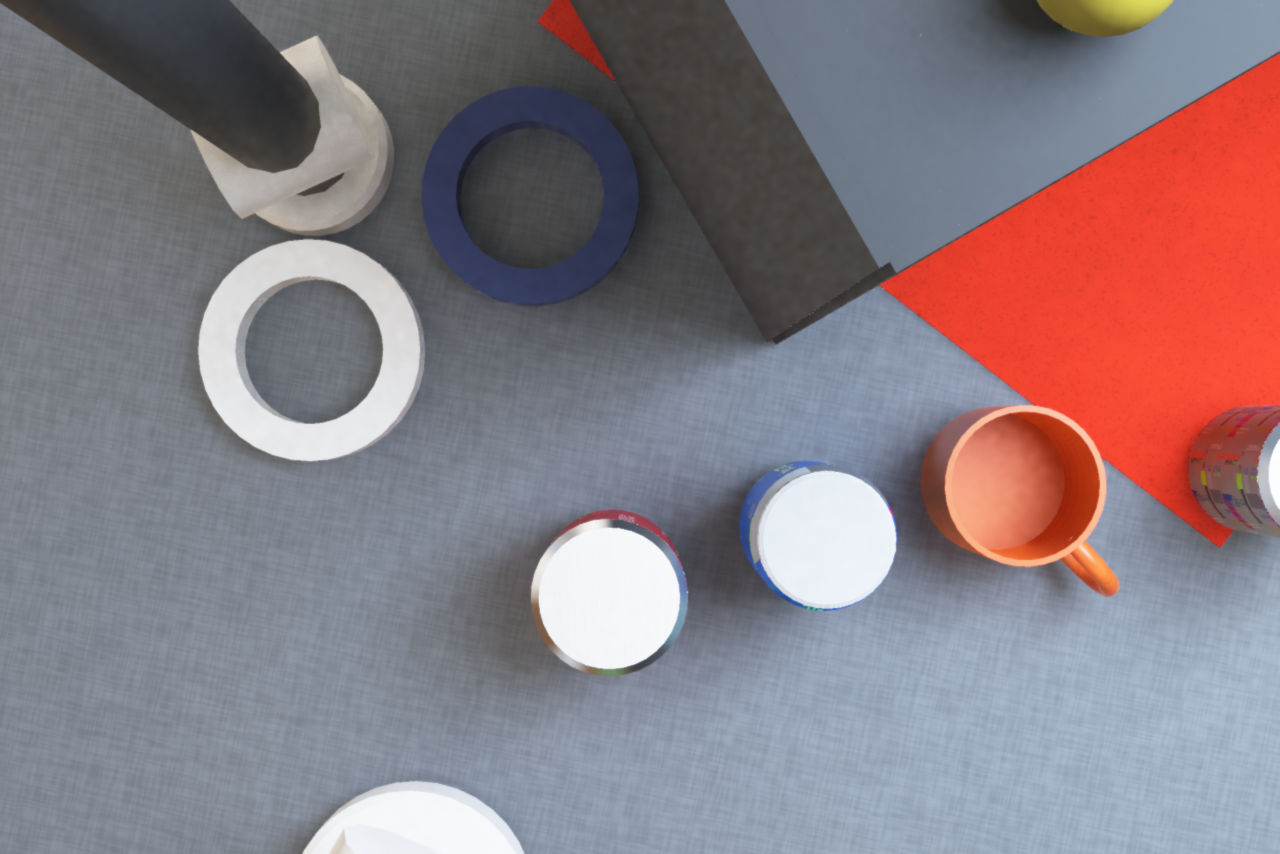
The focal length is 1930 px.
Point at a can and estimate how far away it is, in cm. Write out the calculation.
Pixel: (610, 593)
Opposite edges: (609, 510), (609, 675)
Size in the image = 675 - 510 = 165 px
True size ~ 7.7 cm
Distance from the camera = focal length * true size / size in the image = 1930 * 7.7 / 165 = 90.1 cm
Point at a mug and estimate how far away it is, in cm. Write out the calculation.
Pixel: (1019, 489)
Opposite edges: (926, 453), (1101, 510)
Size in the image = sqrt((1101 - 926)**2 + (510 - 453)**2) = 184 px
True size ~ 9.4 cm
Distance from the camera = focal length * true size / size in the image = 1930 * 9.4 / 184 = 98.6 cm
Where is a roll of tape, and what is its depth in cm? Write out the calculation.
Pixel: (236, 321)
Opposite edges: (232, 272), (390, 430)
Size in the image = sqrt((390 - 232)**2 + (430 - 272)**2) = 223 px
True size ~ 11.5 cm
Distance from the camera = focal length * true size / size in the image = 1930 * 11.5 / 223 = 99.5 cm
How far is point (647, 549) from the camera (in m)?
0.906
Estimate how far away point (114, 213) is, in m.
1.016
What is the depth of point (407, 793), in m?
0.984
